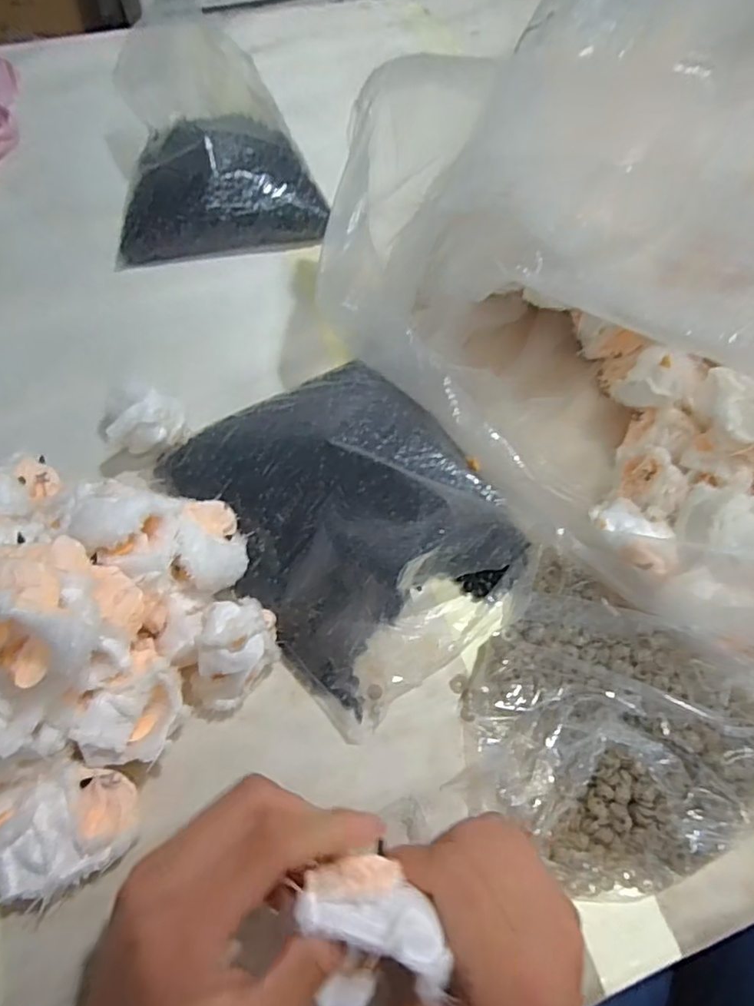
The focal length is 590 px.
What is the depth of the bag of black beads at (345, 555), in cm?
38.1
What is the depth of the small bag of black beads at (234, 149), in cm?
56.2
